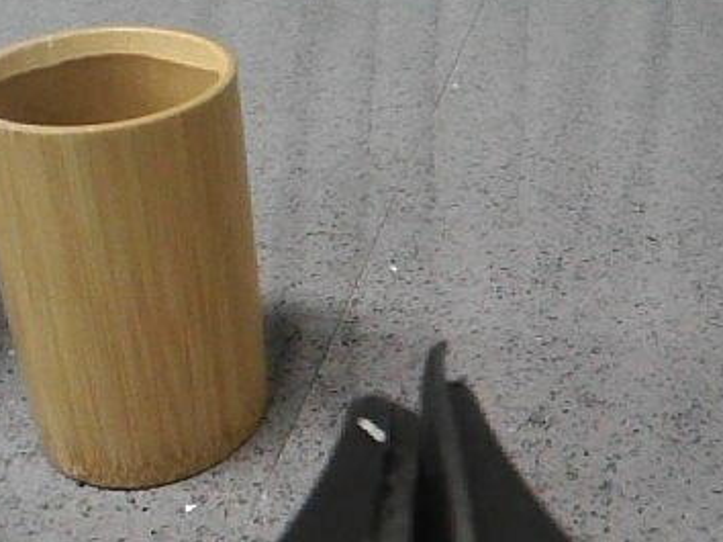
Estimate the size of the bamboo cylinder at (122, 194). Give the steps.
Actual span ≈ 15.1 cm
Opposite edges: (82, 31), (191, 474)
Span in the image = √((191 - 82)² + (474 - 31)²) = 456 px
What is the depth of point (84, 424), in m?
0.319
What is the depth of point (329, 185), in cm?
50.7
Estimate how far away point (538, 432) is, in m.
0.348
